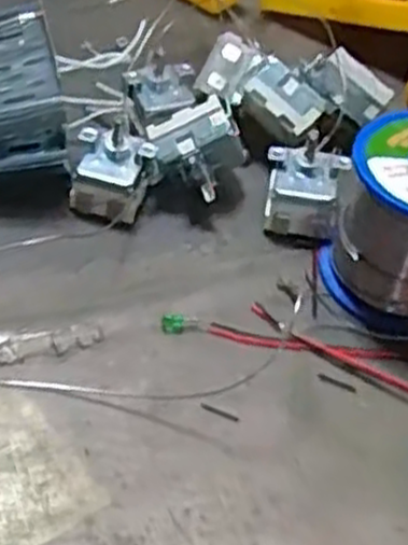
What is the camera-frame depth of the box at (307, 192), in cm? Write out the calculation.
Edges: (306, 147), (306, 238)
True size parallel to the image plane ~ 4.0 cm
Apparent size = 238 - 147 = 91 px
Focal length ~ 850 px
Depth = focal length * true size / apparent size = 850 * 4.0 / 91 = 37.4 cm
